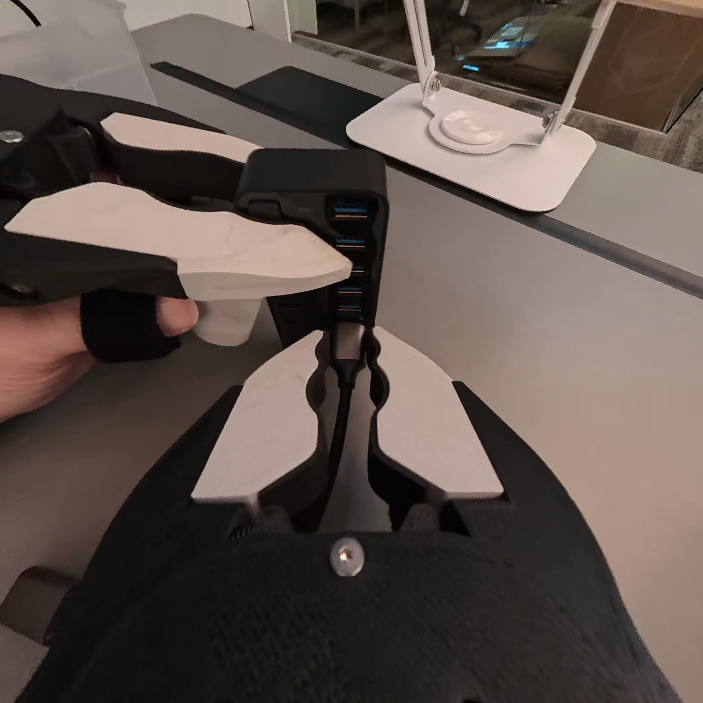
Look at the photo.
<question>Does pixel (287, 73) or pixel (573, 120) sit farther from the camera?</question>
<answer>pixel (573, 120)</answer>
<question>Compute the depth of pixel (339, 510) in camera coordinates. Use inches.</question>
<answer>5.6</answer>
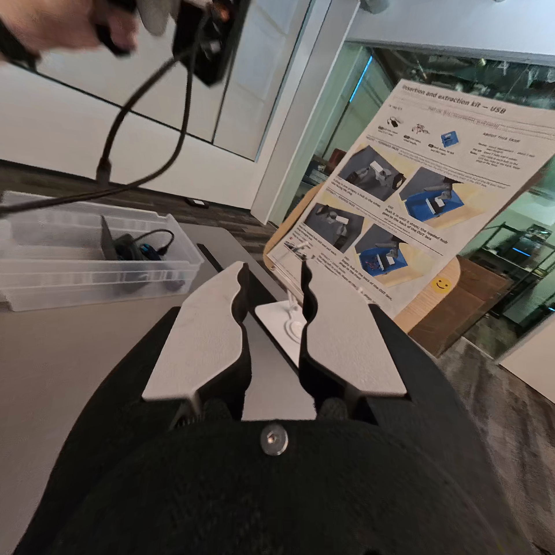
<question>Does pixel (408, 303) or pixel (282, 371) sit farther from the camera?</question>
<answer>pixel (282, 371)</answer>
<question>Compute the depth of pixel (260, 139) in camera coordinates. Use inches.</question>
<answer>128.2</answer>
